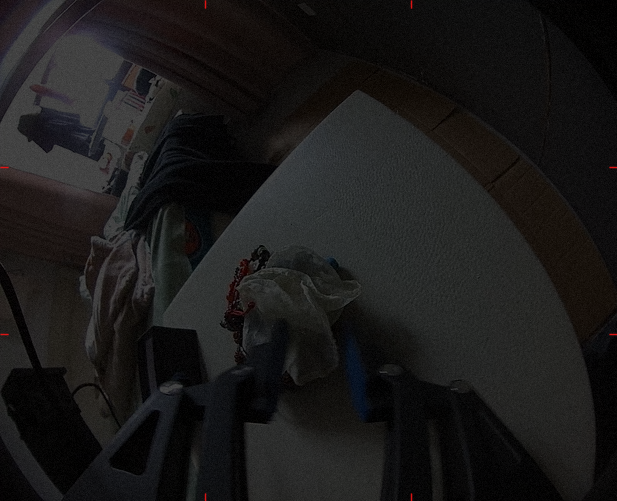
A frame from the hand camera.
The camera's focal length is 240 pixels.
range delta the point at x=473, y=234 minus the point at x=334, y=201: -0.06 m
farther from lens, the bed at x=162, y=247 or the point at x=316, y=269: the bed at x=162, y=247
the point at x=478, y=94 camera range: 0.37 m
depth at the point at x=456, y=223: 0.10 m
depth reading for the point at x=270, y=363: 0.09 m
